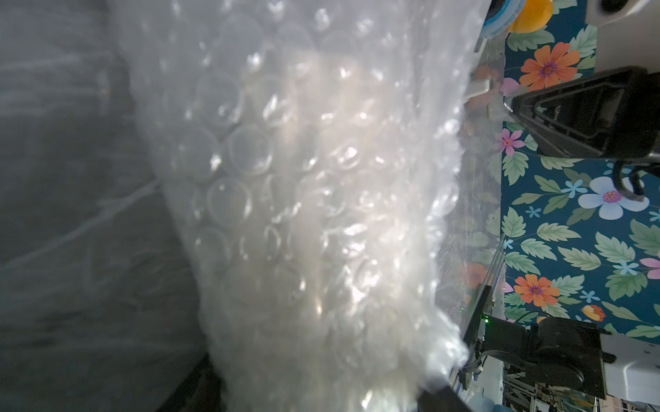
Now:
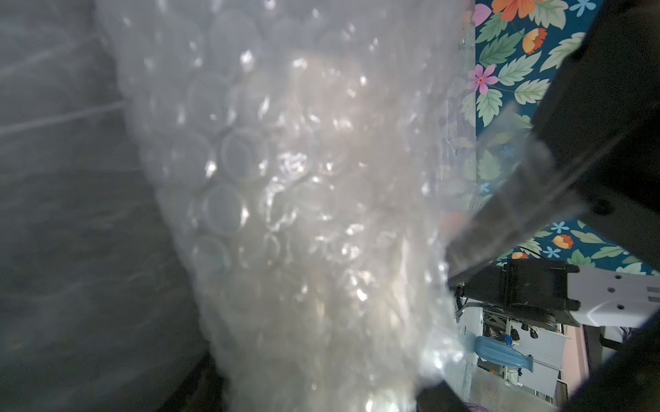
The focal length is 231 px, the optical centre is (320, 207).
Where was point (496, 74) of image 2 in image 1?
[523, 139]
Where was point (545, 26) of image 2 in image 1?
hidden
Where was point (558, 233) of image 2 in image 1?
[588, 302]
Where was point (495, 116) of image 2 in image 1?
[520, 177]
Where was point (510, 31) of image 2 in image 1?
hidden
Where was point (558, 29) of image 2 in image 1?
hidden
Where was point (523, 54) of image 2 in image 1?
hidden
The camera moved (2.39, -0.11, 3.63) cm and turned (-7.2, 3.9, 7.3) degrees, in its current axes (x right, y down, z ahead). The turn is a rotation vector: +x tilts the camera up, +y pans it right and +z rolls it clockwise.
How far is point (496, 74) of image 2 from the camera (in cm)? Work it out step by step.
Same point in image 1: (523, 139)
Lens distortion: small, but non-square pixels can throw off triangulation
Estimated depth ~ 49.5 cm
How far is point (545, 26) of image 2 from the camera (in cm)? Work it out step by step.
Same point in image 1: hidden, so can't triangulate
Estimated depth ~ 42.8 cm
